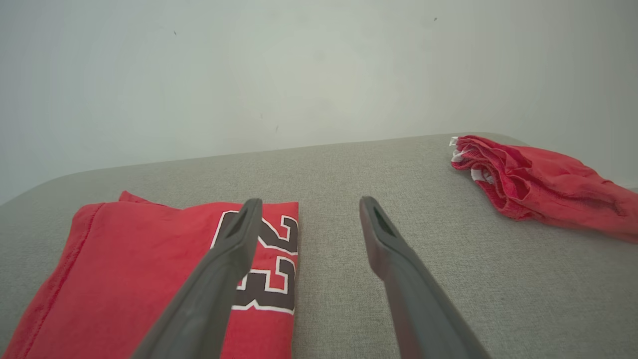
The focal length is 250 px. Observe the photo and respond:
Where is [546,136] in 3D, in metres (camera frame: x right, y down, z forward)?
(0.579, -0.155, 0.603)

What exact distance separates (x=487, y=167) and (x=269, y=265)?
0.268 meters

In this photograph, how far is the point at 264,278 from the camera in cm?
18.1

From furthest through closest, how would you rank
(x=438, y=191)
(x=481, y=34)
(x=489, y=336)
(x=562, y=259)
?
(x=481, y=34) > (x=438, y=191) > (x=562, y=259) > (x=489, y=336)

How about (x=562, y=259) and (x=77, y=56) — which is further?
(x=77, y=56)

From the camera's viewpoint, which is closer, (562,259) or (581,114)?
(562,259)

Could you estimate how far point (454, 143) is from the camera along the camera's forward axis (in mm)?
338

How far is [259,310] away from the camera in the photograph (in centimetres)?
16.5

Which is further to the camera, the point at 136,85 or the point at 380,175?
the point at 136,85

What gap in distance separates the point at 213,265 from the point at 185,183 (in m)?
0.354

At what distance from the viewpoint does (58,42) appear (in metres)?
0.536

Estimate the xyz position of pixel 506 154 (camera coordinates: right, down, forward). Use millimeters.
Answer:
(181, -42, 232)

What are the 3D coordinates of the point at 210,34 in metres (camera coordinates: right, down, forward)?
(-0.238, -0.357, 0.525)

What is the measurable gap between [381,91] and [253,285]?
543 mm

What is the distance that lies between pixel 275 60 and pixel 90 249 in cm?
50.2

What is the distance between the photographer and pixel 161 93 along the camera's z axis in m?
0.595

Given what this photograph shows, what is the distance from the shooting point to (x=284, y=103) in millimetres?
599

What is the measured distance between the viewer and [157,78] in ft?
1.888

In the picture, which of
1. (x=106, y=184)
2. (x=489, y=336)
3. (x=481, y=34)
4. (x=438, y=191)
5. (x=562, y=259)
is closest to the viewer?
(x=489, y=336)

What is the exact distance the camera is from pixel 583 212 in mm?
209

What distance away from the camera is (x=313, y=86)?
22.65 inches

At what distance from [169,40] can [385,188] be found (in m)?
0.583

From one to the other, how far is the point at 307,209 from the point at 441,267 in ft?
0.488
